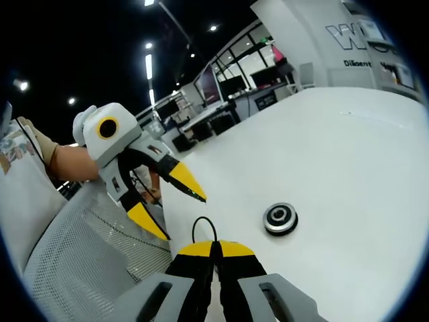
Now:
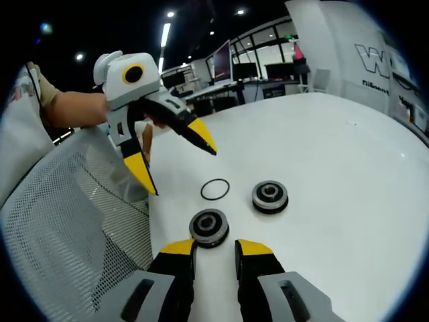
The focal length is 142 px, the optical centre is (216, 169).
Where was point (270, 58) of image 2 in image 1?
[253, 66]
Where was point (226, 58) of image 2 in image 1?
[211, 78]
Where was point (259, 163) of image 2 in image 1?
[265, 184]
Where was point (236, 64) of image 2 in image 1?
[223, 82]
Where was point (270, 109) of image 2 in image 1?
[265, 122]
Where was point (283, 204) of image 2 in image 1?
[294, 223]
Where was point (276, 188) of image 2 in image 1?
[284, 209]
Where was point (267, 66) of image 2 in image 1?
[252, 75]
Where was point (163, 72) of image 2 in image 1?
[155, 103]
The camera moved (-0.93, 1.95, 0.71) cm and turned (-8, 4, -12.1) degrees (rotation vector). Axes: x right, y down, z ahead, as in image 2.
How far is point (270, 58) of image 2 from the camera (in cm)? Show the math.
Same point in image 1: (253, 66)
Lens distortion: too large to triangulate
Depth ≈ 261.6 cm
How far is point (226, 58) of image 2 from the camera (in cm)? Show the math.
Same point in image 1: (211, 78)
Lens distortion: too large to triangulate
Depth ≈ 55.6 cm
